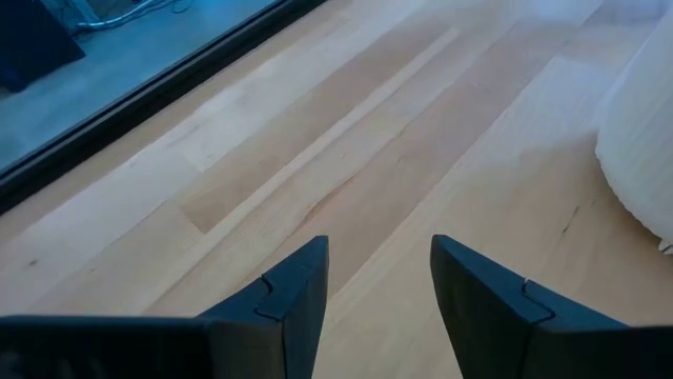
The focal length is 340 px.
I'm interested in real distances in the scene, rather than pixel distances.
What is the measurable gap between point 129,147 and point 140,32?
8.318 feet

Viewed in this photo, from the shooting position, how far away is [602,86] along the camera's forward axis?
26.0cm

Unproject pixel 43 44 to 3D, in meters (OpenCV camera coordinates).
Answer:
(-1.794, -0.895, 2.046)

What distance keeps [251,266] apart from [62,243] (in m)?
0.147

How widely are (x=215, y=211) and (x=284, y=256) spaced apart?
0.213 ft

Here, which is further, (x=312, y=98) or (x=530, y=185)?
(x=312, y=98)

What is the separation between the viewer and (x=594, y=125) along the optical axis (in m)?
0.240

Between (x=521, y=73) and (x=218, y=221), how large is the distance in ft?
0.873

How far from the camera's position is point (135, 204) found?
25.2 centimetres

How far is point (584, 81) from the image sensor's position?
26.6cm

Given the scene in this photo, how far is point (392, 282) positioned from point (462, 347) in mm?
121

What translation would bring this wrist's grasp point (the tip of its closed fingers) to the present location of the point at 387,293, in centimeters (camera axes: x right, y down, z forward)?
(1.7, 3.7, 8.1)

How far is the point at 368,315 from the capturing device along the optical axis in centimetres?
18.5

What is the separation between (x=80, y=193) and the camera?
0.266 meters

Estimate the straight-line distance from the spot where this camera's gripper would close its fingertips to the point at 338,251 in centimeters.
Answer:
10.2

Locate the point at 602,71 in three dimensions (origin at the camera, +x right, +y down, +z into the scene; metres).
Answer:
(0.210, -0.097, 0.270)

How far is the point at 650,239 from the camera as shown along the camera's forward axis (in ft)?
0.621

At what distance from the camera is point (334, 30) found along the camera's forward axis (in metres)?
0.353

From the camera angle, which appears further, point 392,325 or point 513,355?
point 392,325

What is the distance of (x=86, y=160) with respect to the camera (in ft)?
0.941

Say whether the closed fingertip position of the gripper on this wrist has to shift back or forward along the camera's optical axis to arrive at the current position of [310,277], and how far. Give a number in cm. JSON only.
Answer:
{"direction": "back", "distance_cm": 3.5}

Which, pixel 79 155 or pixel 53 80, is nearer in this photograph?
pixel 79 155

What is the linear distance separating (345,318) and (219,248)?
94 millimetres

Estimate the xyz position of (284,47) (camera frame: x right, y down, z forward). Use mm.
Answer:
(-56, -147, 345)

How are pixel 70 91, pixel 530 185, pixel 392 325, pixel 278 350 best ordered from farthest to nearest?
pixel 70 91 → pixel 530 185 → pixel 392 325 → pixel 278 350

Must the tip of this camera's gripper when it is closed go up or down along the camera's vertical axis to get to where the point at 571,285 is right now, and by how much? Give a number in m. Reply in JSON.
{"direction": "down", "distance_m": 0.031}

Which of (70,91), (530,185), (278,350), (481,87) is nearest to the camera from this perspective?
(278,350)
